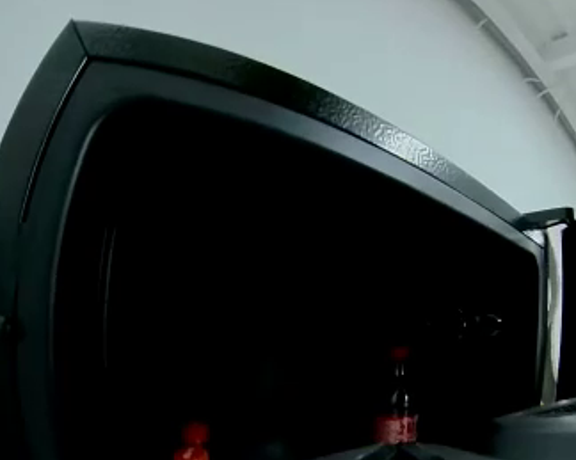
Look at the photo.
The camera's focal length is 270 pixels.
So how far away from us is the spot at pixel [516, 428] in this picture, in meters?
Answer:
About 0.059m
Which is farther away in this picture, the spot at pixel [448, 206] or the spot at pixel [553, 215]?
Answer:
The spot at pixel [553, 215]
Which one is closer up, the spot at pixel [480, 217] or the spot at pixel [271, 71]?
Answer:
The spot at pixel [271, 71]
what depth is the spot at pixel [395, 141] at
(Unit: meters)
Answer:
About 0.141m
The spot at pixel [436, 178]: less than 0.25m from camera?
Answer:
Yes
